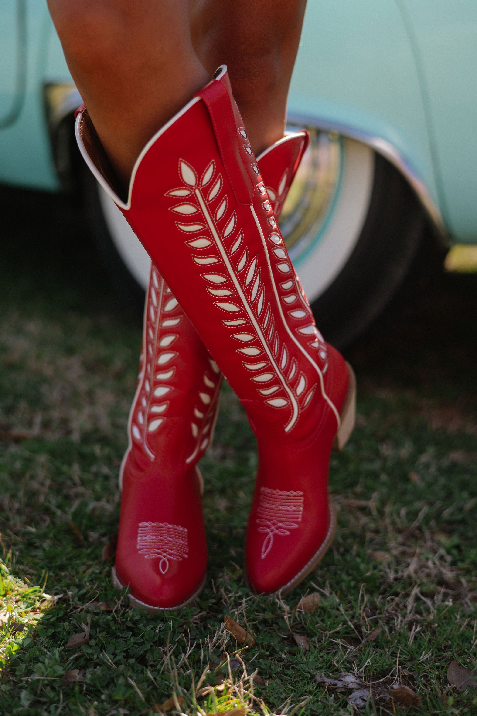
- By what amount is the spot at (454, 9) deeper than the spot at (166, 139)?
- around 0.48 metres
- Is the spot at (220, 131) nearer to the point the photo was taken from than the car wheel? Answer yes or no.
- yes
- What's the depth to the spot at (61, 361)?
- around 2.05 metres
